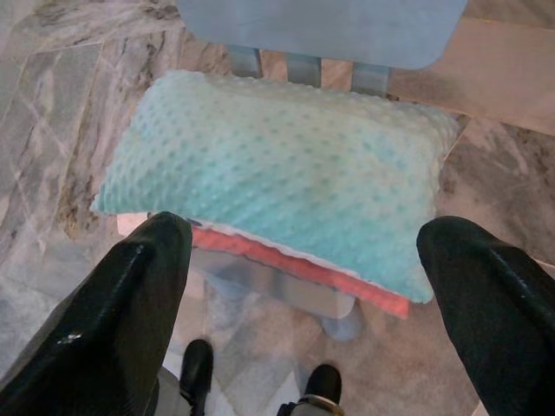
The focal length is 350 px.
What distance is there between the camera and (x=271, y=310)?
78.4 cm

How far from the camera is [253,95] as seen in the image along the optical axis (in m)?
0.43

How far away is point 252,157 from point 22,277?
2.948ft

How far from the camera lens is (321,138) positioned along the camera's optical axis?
1.262 ft

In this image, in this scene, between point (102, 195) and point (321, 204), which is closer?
point (321, 204)

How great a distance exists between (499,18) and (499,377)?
1183mm

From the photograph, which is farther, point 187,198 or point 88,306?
point 187,198

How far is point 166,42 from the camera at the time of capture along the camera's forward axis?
45.95 inches

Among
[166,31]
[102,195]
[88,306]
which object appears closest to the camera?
[88,306]

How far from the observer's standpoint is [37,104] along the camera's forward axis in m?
1.18

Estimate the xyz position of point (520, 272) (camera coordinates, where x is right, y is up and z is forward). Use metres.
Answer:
(0.047, -0.013, 0.068)

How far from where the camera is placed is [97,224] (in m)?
0.96

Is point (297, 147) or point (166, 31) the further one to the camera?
point (166, 31)

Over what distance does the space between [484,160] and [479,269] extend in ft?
2.91

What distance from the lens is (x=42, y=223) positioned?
3.291 feet

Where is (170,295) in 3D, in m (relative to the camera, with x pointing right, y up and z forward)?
(-0.025, -0.022, 0.084)

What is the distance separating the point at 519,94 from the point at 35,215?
1.34 m

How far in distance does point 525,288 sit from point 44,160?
1283 millimetres

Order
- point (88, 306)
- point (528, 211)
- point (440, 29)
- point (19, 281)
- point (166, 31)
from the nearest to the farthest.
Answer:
point (88, 306)
point (440, 29)
point (528, 211)
point (19, 281)
point (166, 31)

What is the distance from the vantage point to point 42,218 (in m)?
1.01

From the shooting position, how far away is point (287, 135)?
39.4 cm

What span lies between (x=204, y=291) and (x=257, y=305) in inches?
5.27

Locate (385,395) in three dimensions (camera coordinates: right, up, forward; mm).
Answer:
(213, -371, 686)
